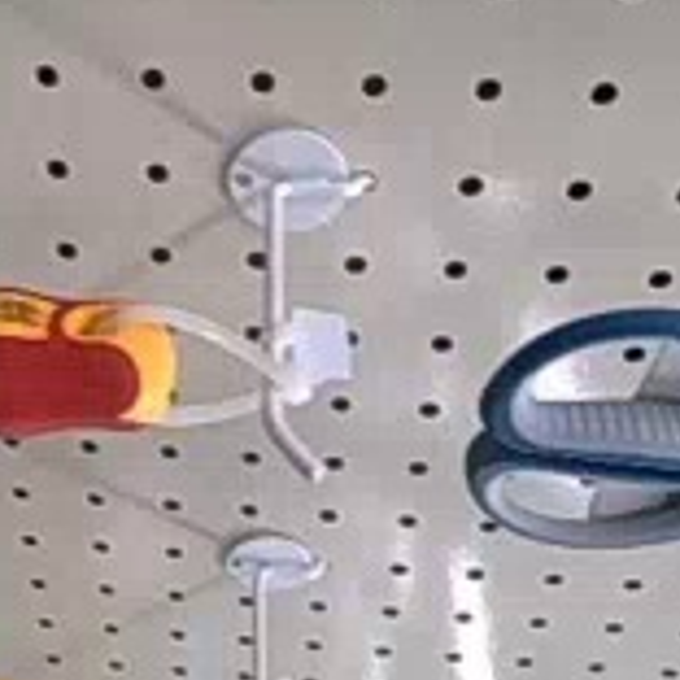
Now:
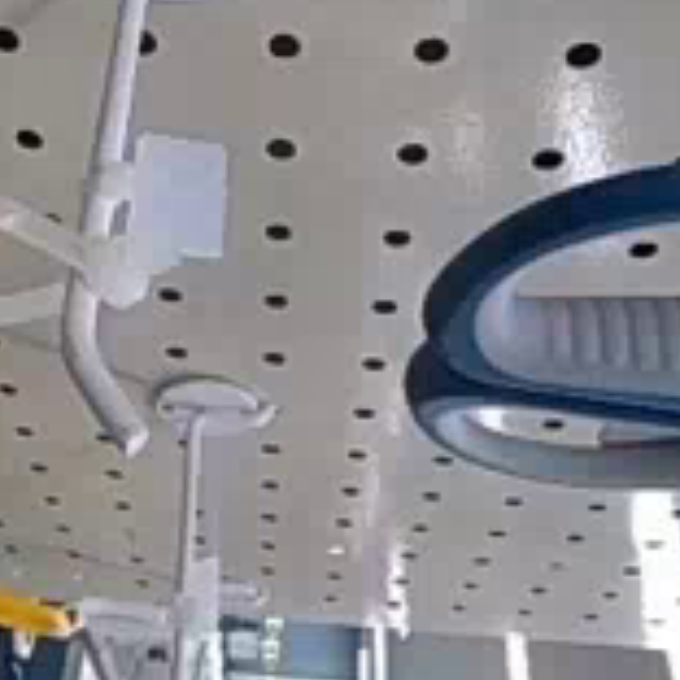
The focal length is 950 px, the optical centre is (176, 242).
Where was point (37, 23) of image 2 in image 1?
[186, 245]
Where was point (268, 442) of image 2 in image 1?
[316, 598]
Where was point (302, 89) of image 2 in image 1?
[367, 295]
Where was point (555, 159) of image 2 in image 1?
hidden
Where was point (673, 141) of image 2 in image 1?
hidden
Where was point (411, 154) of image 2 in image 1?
[441, 344]
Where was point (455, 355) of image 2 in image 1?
[501, 432]
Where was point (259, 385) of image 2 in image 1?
[314, 542]
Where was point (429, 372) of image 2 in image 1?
[484, 447]
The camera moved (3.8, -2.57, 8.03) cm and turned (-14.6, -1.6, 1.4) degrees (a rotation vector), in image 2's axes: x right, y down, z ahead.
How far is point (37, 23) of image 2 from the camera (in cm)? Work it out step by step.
In image 1: (186, 245)
Lens distortion: small
With the camera's turn undone = (186, 245) rotated by (14.6, 1.6, -1.4) degrees = (210, -3)
Parallax in x = 210 − 37 = 173 px
Pixels from centre = 210 − 176 = 34 px
Depth = (focal length × move right − pixels from centre × move ahead) / parallax = (950 × 3.8 − 34 × 8.03) / 173 = (3610 − 273.02) / 173 = 3336.98 / 173 = 19.3 cm
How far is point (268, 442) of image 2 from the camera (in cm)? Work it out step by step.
In image 1: (316, 598)
Lens distortion: small
With the camera's turn undone = (316, 598) rotated by (14.6, 1.6, -1.4) degrees = (340, 338)
Parallax in y = 338 − 442 = -104 px
Pixels from centre = 338 − 242 = 96 px
Depth = (focal length × move down − pixels from centre × move ahead) / parallax = (950 × (-2.57) − 96 × 8.03) / (-104) = (-2441.5 − 770.88) / (-104) = -3212.38 / (-104) = 30.9 cm
